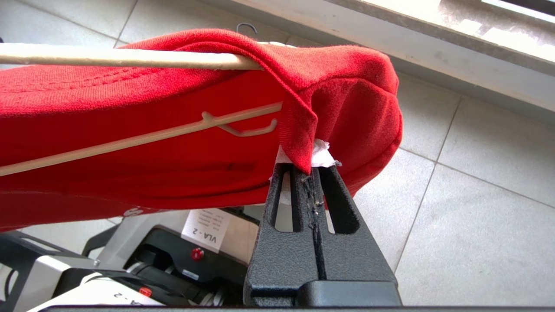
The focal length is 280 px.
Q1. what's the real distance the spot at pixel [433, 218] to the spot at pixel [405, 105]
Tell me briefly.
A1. Close to 325 millimeters.

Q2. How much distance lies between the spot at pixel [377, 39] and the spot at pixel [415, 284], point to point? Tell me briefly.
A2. Estimated: 673 millimeters.

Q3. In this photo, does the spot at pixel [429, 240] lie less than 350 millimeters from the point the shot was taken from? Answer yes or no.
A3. no

